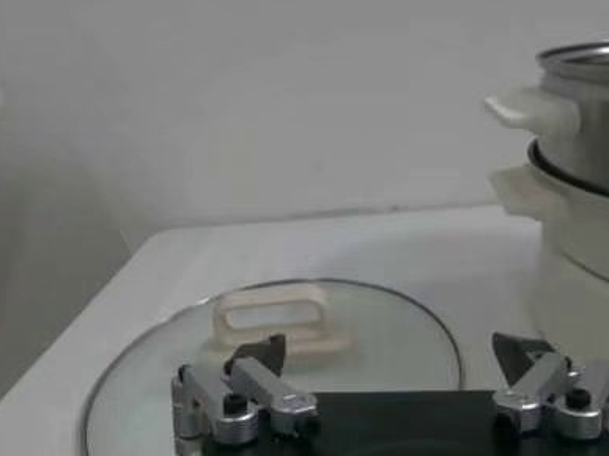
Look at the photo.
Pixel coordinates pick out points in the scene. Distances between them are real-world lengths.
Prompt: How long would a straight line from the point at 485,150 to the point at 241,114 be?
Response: Somewhere around 326 millimetres.

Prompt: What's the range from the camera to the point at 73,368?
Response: It's about 476 millimetres away.

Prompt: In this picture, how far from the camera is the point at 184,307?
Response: 545 millimetres, roughly.

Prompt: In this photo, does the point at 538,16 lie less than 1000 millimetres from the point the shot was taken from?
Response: Yes.

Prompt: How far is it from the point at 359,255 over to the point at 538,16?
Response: Somewhere around 370 millimetres.

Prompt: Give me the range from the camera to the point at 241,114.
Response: I'd say 685 millimetres.

